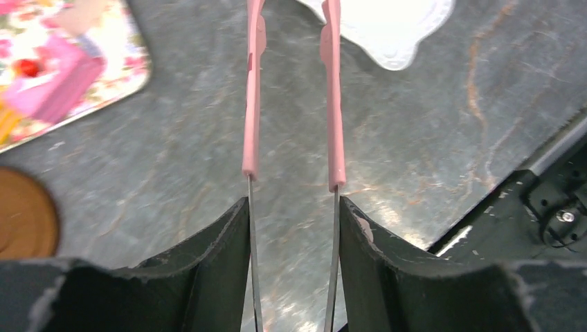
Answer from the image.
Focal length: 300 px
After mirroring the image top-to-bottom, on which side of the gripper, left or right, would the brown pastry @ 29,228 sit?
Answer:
left
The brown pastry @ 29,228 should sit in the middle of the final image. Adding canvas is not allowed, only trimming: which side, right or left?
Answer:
right
